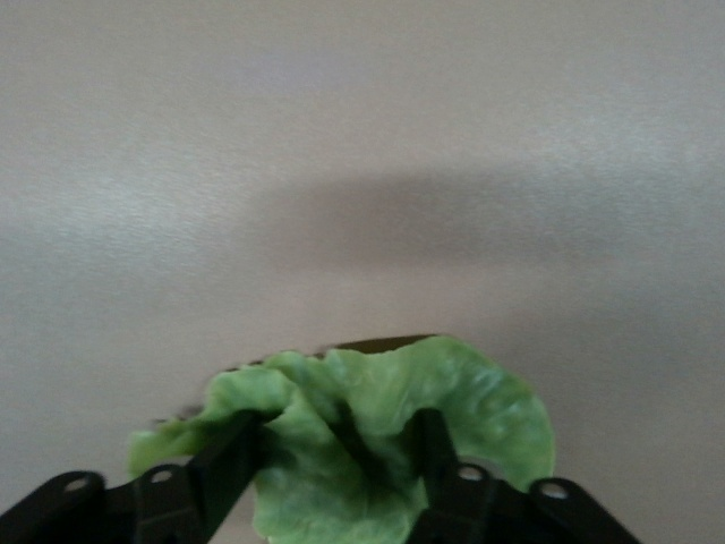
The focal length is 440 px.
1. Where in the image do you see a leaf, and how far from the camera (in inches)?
(482,402), 5.5 in
